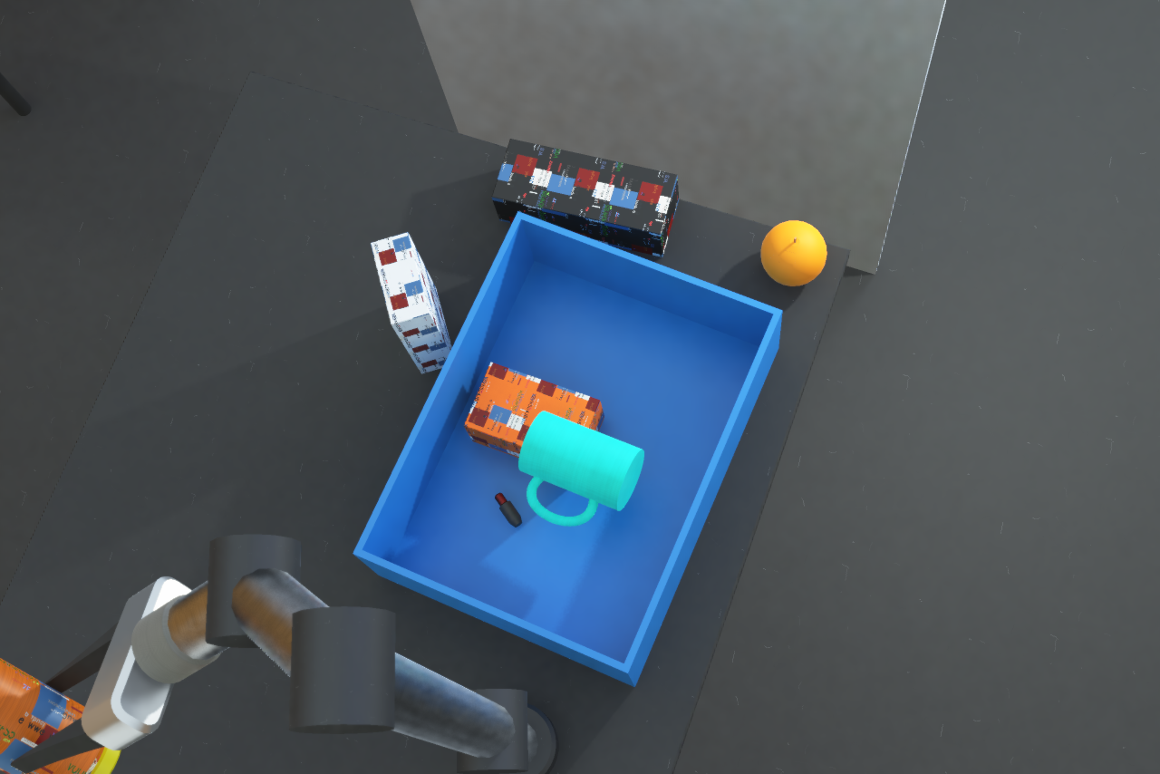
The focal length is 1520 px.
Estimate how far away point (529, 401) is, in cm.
160.7
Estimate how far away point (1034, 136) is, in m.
2.677
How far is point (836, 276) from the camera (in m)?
1.688
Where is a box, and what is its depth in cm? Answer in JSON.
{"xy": [588, 196], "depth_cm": 167.2}
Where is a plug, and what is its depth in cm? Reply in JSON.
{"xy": [508, 510], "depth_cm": 162.4}
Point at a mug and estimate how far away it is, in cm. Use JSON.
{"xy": [578, 466], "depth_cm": 151.1}
